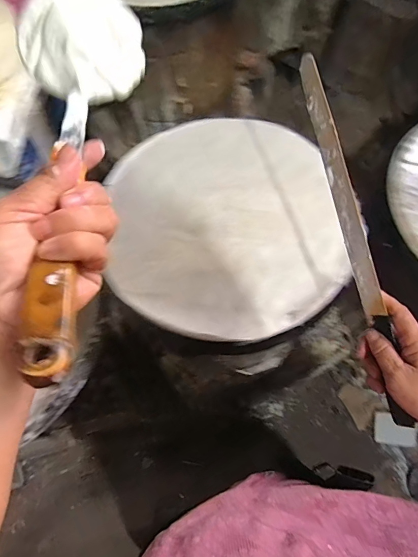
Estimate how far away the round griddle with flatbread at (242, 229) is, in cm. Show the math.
Edge pixels: (104, 272), (352, 272)
Physical size: about 36.0 cm
Size in the image = 352 - 104 = 248 px
Focal length: about 380 px
Depth = focal length * physical size / size in the image = 380 * 36.0 / 248 = 55.2 cm
